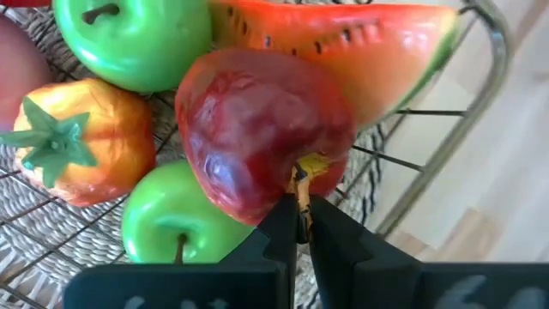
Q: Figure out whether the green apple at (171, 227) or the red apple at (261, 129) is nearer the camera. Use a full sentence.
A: Between the red apple at (261, 129) and the green apple at (171, 227), the one closer to the camera is the red apple.
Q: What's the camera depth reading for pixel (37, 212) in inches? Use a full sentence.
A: Pixel (37, 212) is at a depth of 8.4 inches.
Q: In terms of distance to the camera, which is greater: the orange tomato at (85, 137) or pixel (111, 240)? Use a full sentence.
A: Of the orange tomato at (85, 137) and pixel (111, 240), the more remote from the camera is pixel (111, 240).
